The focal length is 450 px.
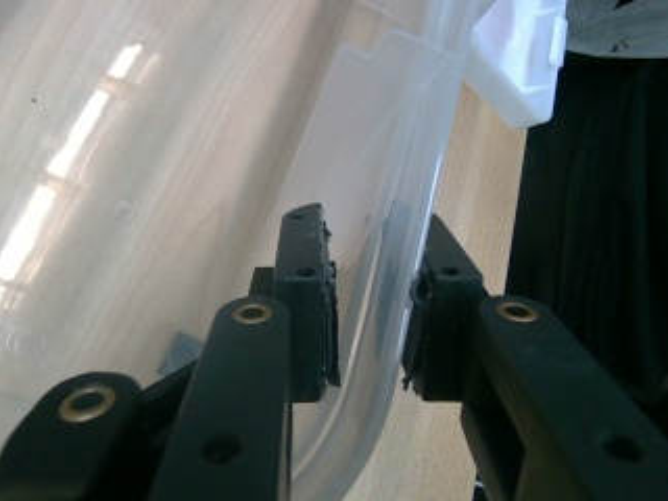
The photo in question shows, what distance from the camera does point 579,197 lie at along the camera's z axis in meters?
0.24

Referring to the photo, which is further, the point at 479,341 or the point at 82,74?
the point at 82,74

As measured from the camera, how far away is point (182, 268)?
0.16m

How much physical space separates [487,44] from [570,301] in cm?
13.9

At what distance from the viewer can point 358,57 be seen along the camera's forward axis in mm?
214

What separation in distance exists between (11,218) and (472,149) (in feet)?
0.63

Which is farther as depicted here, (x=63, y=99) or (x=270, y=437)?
(x=63, y=99)

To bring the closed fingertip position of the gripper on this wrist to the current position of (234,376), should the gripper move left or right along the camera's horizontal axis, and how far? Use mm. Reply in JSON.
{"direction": "left", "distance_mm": 21}

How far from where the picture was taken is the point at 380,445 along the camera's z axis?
0.540ft

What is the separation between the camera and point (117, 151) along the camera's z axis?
17.0 cm

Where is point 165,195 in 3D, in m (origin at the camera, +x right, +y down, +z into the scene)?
(-0.064, -0.021, 0.170)

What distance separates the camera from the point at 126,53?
0.601ft

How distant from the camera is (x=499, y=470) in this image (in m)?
0.07

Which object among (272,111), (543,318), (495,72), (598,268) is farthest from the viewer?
(598,268)

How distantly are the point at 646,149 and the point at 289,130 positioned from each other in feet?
0.60

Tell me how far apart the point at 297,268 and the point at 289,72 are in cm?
14.3

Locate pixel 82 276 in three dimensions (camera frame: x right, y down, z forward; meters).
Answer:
(-0.087, 0.009, 0.153)

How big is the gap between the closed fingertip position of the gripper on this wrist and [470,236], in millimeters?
105

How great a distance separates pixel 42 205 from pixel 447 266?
144 millimetres

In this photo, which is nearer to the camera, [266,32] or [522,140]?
[266,32]

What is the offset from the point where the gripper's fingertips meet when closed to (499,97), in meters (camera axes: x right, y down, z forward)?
(0.044, -0.050, 0.030)

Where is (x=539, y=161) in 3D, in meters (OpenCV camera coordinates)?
(0.123, -0.053, 0.272)

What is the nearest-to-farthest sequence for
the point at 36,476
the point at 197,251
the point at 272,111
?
1. the point at 36,476
2. the point at 197,251
3. the point at 272,111

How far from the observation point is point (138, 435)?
5.8 centimetres

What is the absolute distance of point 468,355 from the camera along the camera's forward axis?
8.3cm

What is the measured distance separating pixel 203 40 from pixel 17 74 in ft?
0.24

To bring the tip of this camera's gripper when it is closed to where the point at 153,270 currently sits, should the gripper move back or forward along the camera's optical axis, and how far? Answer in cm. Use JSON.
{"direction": "forward", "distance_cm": 4.9}
